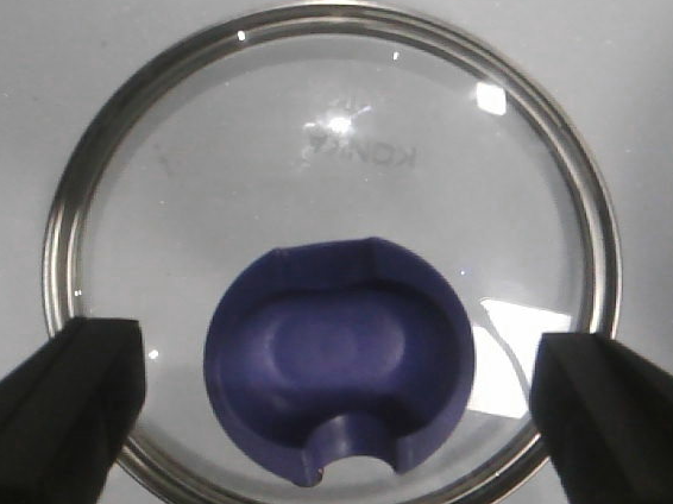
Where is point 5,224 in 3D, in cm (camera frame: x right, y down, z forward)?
(-10.3, -0.9, 18.3)

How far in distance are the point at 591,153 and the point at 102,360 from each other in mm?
147

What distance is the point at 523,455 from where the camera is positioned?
197 millimetres

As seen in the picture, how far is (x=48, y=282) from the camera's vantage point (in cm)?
18.4

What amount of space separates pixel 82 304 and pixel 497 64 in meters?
0.149

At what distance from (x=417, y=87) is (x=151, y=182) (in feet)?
0.285

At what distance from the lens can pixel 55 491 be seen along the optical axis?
7.2 centimetres

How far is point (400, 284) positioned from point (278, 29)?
0.297ft

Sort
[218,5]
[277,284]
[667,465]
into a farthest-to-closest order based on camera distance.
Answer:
[218,5]
[277,284]
[667,465]

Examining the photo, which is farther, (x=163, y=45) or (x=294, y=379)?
(x=163, y=45)

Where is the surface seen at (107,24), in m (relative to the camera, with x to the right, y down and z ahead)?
(-0.067, -0.067, 0.171)

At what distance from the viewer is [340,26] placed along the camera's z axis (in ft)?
0.562

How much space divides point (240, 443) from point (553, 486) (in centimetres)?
12.8

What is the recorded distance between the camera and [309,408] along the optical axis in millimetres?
132

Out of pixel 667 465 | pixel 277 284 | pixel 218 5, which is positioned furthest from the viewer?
pixel 218 5

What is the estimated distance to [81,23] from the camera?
0.560ft

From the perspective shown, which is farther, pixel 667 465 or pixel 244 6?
pixel 244 6

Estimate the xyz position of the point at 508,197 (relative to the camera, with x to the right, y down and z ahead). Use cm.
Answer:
(5.4, -1.7, 18.3)

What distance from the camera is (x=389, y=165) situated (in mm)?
180

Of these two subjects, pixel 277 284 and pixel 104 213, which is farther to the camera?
pixel 104 213

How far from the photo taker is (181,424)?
0.647ft

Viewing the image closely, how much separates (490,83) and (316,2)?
0.057m

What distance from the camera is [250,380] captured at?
13.0 cm
